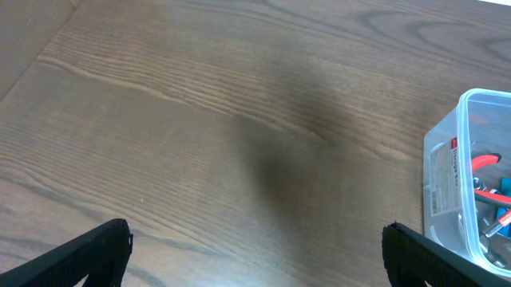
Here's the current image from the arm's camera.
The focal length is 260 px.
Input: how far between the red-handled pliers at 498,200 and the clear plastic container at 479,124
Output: 9.5 centimeters
